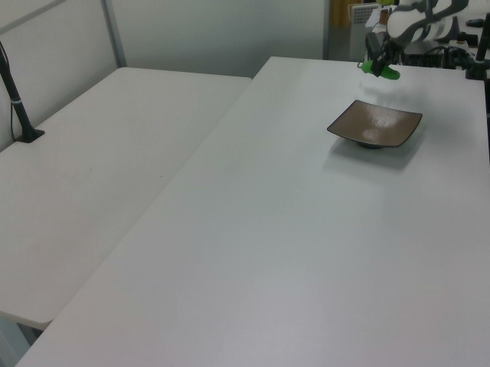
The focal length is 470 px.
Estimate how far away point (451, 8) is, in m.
1.099
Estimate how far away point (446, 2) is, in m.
1.104
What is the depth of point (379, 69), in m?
1.489
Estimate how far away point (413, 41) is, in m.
1.263
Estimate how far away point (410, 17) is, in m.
1.201
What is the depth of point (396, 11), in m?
1.242
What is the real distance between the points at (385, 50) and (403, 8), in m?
0.229
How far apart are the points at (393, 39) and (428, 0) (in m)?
0.142
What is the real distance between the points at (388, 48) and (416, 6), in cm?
26.1
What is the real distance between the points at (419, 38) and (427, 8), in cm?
11.6
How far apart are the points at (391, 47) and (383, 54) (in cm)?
3.7
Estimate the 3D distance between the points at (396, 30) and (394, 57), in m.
0.273
